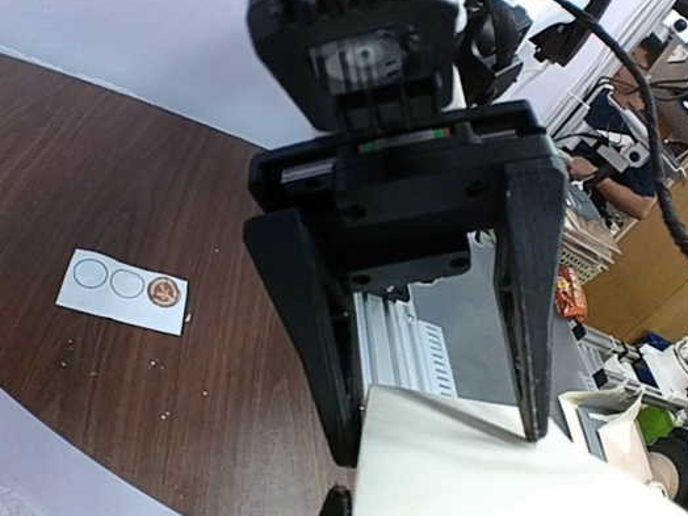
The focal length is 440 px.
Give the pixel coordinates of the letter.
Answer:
(494, 487)

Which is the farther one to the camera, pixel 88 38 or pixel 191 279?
pixel 88 38

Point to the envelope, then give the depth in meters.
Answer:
[34,500], 0.208 meters

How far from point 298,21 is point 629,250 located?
10.061 feet

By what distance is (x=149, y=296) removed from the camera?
0.375 meters

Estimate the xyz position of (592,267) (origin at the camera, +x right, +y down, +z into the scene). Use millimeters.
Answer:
(539, 16, 857)

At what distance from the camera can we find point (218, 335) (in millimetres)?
389

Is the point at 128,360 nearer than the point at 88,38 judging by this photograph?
Yes

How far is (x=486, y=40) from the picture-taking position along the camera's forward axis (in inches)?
8.52

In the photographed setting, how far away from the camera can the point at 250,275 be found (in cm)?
46.5

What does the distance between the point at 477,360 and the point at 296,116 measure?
46.2 centimetres

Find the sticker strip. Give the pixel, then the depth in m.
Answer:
[124, 292], 0.363 m

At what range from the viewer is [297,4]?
0.223ft

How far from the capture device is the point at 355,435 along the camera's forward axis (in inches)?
5.04

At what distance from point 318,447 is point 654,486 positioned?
1.998 feet

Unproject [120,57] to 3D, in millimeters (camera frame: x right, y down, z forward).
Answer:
(-356, -324, 598)

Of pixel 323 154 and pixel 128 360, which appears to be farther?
pixel 128 360

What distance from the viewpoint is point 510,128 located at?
5.32 inches

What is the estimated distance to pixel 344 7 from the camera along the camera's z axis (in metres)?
0.068

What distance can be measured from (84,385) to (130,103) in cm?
45.0
